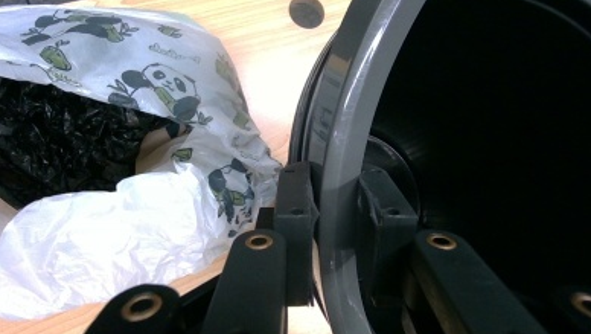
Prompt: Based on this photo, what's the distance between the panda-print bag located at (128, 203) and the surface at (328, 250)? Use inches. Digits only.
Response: 7.5

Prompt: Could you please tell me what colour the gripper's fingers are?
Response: Black

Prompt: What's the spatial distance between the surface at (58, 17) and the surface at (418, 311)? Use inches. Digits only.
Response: 12.2

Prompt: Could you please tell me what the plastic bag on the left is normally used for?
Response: A plastic bag is normally used for carrying or holding things.

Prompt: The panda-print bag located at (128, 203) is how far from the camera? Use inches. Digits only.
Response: 9.2

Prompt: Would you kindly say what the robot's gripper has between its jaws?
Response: The rim of a dark container

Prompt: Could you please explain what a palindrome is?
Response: A palindrome is a word or phrase that reads the same forwards and backwards, such as "level".

